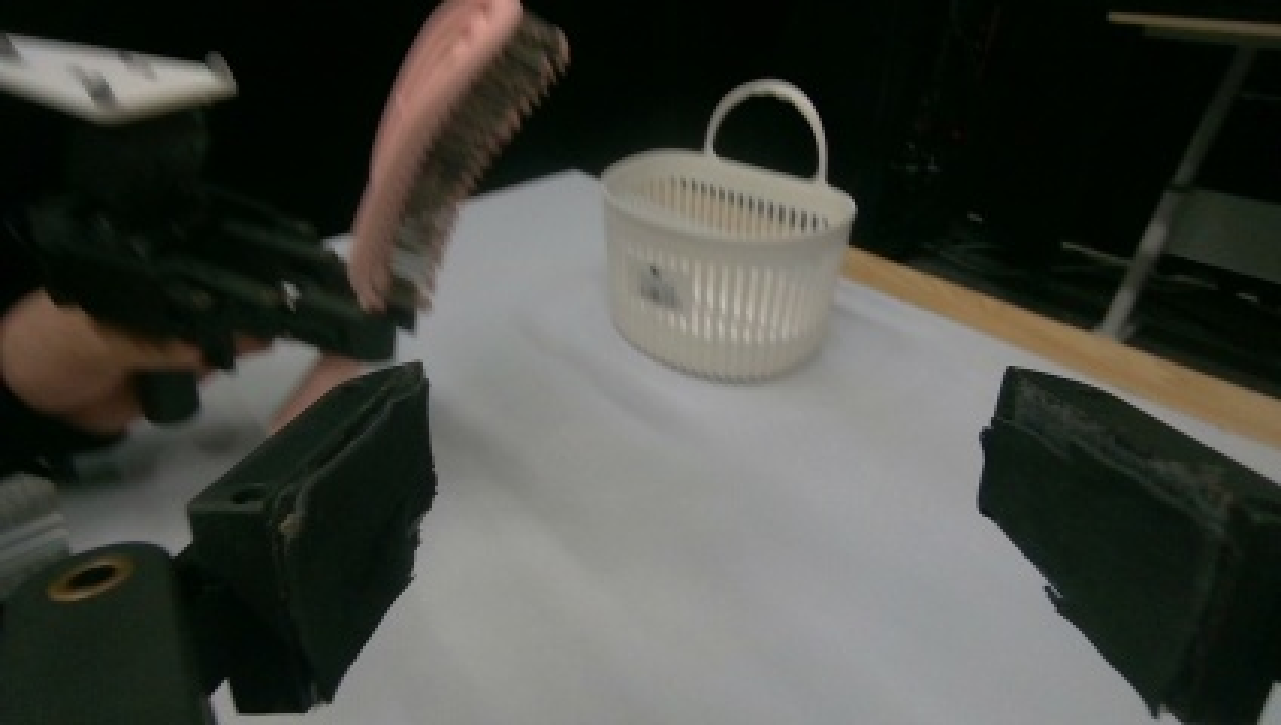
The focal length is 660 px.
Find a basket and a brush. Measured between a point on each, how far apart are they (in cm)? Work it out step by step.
Basket: pixel (726, 258), depth ≈ 35.7 cm
Brush: pixel (436, 143), depth ≈ 21.7 cm
Difference across the image ≈ 11.6 cm
Depth difference = 35.7 − 21.7 = 14.0 cm
Straight-line distance = √(difference across the image² + depth difference²) = √(11.6² + 14.0²) = 18.2 cm
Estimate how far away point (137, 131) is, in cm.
23.1
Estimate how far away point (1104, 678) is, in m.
0.255
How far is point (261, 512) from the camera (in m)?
0.059
